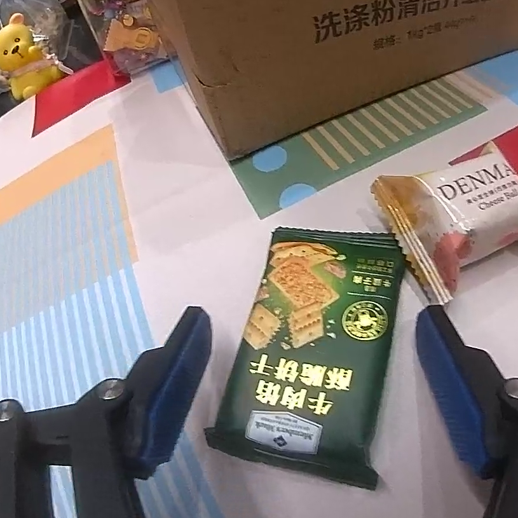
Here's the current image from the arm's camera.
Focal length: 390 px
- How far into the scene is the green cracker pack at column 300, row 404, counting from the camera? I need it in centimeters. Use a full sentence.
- From the lens, the green cracker pack at column 300, row 404 is about 10.2 cm away.
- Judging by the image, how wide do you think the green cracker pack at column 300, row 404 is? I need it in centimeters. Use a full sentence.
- From the image, the width of the green cracker pack at column 300, row 404 is estimated at 4.6 cm.
